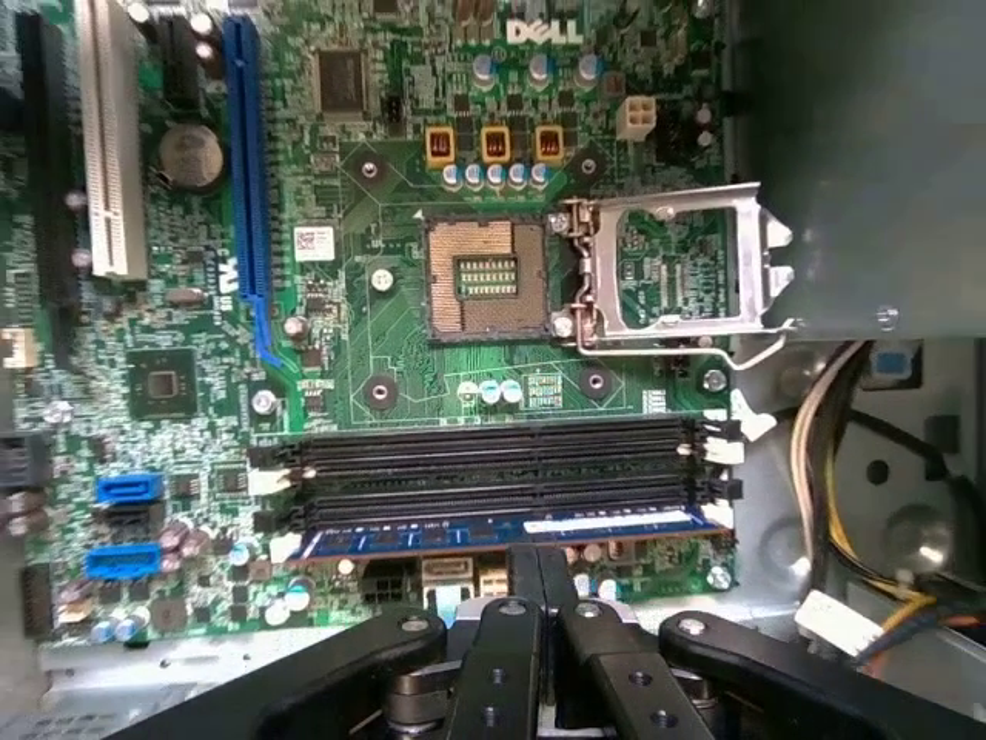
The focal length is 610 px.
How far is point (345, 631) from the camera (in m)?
0.104
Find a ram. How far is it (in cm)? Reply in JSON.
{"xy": [464, 537], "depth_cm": 19.5}
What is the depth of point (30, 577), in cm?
19.8
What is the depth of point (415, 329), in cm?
20.8
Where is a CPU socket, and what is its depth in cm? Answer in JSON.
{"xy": [486, 278], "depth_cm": 20.8}
